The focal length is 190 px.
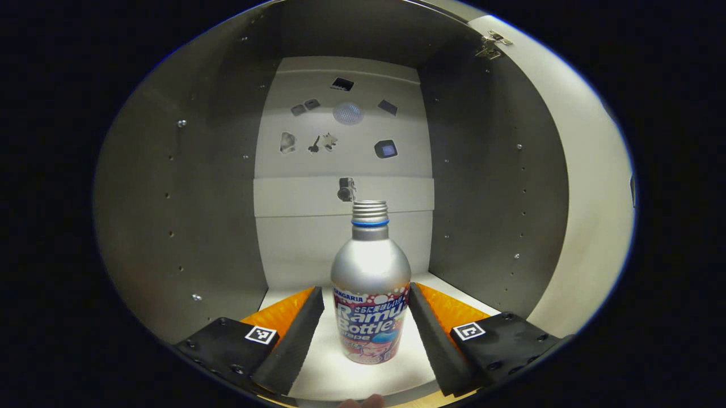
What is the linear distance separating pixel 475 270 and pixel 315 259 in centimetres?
29.1

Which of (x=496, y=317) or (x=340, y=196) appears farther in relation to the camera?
(x=340, y=196)

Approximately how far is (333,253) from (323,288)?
90 millimetres

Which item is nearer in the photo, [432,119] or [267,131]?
[267,131]

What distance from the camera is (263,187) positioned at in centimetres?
29.3

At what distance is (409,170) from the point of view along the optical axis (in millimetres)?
372

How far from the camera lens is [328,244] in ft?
1.09

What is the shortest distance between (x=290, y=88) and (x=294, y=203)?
0.29 m

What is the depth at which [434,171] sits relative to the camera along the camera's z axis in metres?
0.38

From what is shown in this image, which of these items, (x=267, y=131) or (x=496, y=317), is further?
(x=267, y=131)

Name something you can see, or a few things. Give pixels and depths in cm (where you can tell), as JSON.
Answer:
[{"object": "bottle", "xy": [370, 289], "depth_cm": 10.4}, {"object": "pale back panel", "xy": [341, 147], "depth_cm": 33.6}, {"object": "white cabinet shelf", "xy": [334, 374]}, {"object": "metal hinge", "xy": [489, 46]}, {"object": "open cabinet door", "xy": [590, 187]}]

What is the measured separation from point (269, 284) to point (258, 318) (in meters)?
0.28

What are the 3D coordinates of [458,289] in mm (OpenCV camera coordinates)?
(176, 181, 289)

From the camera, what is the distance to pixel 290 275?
0.31 m

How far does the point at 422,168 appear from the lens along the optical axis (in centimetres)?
37.8

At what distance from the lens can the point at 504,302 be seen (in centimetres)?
17.6

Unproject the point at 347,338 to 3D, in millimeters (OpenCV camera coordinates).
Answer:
(-16, 125, 116)

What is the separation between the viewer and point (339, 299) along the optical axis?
0.11 m
